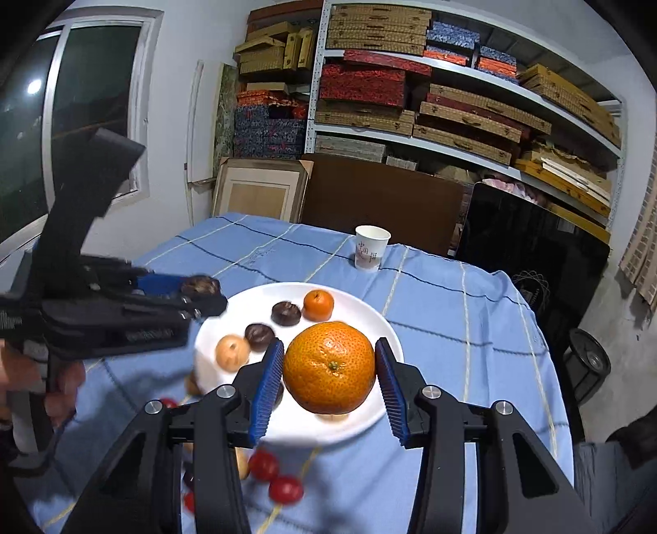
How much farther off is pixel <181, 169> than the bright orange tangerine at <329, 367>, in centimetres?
112.4
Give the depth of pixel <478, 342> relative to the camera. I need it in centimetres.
36.8
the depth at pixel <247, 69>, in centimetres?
115.7
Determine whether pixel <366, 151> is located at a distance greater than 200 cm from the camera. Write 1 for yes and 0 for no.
0
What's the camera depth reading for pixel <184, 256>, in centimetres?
49.2
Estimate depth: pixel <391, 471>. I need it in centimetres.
19.7
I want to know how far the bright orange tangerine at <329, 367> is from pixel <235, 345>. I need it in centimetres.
20.3
